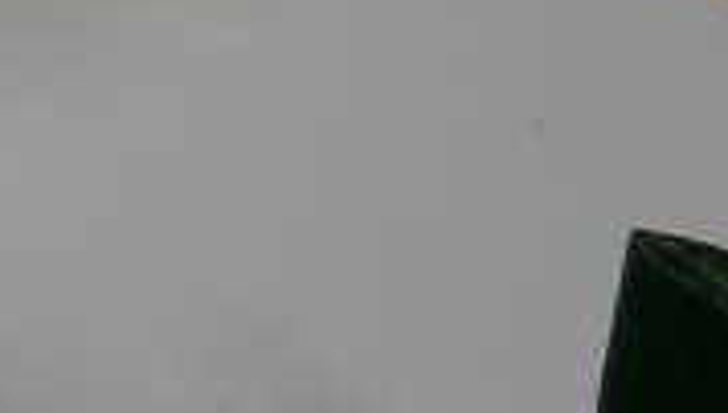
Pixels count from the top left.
Need to know if the spot at 554,51 is further from the camera than the spot at 145,92.
Yes
Need to know if the spot at 47,312 is further from the camera than the spot at 276,255.
No
Need to know if the spot at 509,6 is further from the camera than the spot at 586,161.
Yes
how far is the spot at 554,51 from the spot at 145,92 in real life
[cm] Round it.
About 15 centimeters
Tell me the distance between the spot at 586,161 and the spot at 47,312. [cm] Round it.
About 17 centimeters
So is the spot at 582,304 further from the camera than 42 centimeters, would you say?
No
how far between the spot at 276,255 and the spot at 509,6
[cm] Round it.
About 16 centimeters
